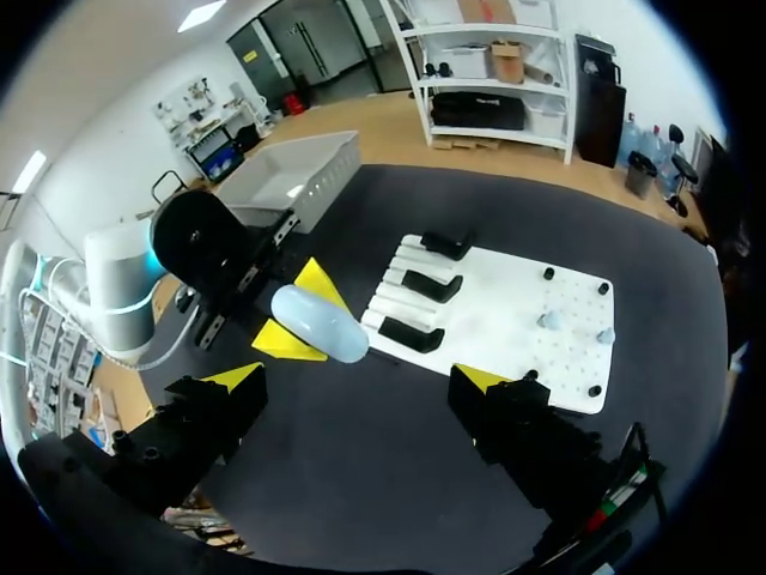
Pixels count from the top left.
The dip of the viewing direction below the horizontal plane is 55 deg.
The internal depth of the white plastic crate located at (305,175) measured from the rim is 7.6 centimetres.
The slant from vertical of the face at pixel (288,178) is 87 deg.
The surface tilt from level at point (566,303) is 1 deg.
